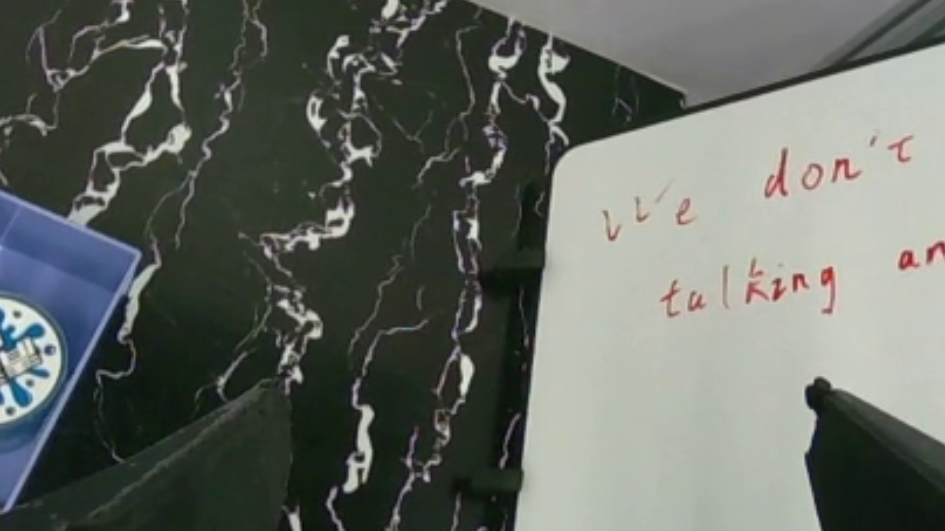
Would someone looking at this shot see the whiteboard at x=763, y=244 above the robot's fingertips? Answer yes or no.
Yes
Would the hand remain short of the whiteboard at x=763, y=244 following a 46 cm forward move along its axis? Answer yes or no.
No
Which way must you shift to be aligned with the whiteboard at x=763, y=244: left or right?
Right
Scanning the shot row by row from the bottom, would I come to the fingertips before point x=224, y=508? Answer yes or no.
No
